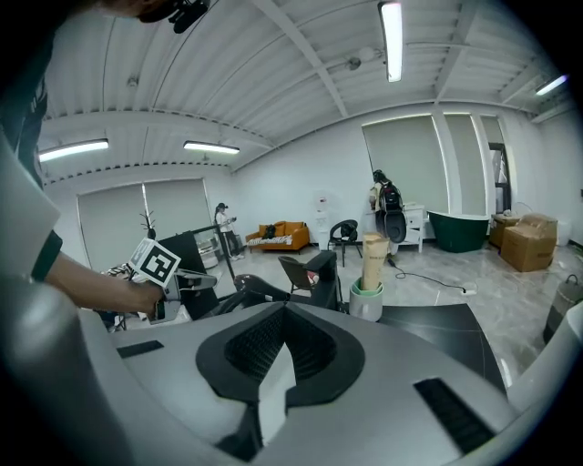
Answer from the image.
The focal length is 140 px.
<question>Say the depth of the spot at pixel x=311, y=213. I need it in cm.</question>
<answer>roughly 316.1 centimeters</answer>
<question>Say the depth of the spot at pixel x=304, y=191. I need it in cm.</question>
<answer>roughly 313.2 centimeters</answer>
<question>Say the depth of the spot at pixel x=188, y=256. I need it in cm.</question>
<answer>roughly 114.7 centimeters</answer>
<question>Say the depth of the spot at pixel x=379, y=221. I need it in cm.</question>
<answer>roughly 198.5 centimeters</answer>
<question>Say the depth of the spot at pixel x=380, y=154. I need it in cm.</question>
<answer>roughly 220.8 centimeters</answer>
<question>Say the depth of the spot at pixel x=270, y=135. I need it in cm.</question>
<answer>roughly 282.0 centimeters</answer>
